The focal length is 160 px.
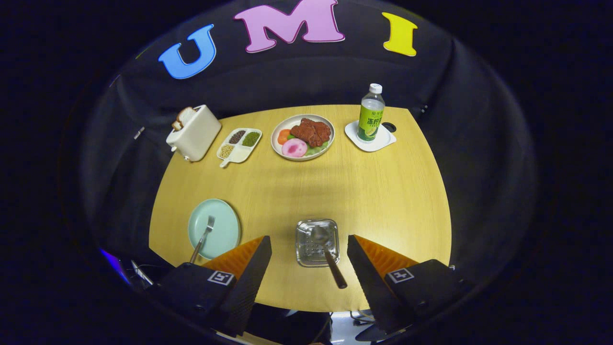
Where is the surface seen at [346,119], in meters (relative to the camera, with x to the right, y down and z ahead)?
(0.133, -0.250, 0.531)

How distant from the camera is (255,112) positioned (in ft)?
2.156

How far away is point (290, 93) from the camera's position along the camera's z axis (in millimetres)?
581

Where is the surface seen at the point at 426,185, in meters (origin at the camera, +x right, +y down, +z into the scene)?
(0.325, 0.022, 0.352)

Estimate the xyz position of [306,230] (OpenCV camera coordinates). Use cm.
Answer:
(-1.0, 12.8, 32.1)

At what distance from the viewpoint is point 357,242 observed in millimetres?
124

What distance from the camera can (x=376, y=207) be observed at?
35.1cm

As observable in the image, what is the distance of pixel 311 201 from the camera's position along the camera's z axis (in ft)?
1.261

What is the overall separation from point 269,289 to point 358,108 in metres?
0.757

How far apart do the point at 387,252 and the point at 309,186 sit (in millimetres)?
319

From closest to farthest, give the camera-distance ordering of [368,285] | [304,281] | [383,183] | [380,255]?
[368,285]
[380,255]
[304,281]
[383,183]

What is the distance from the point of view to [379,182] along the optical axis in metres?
0.382

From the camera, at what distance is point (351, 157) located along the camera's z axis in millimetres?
437

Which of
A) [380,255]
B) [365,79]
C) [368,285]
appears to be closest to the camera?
[368,285]

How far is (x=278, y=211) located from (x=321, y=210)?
11.0 cm

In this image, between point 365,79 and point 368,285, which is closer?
point 368,285

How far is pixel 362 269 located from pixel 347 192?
11.67 inches

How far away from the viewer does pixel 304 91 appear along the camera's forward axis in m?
0.571

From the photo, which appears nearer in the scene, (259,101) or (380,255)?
(380,255)

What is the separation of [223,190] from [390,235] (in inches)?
19.28

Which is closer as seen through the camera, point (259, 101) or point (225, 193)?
point (225, 193)

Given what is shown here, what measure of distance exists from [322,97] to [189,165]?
677mm

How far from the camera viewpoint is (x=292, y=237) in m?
0.344
